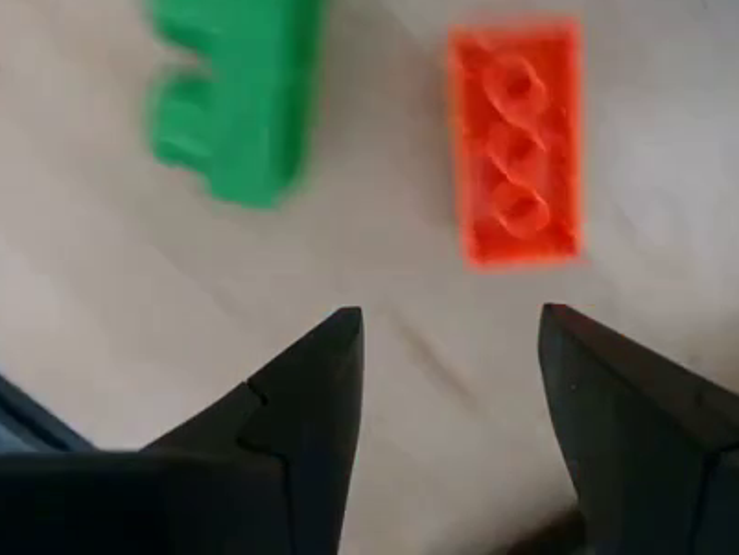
To slip past the red block at (516, 141) without contact, should the gripper travel along the left or right part of the frame?

left

To find the green block at (236, 67) in the image after spotting the red block at (516, 141), should I look right or left?

left

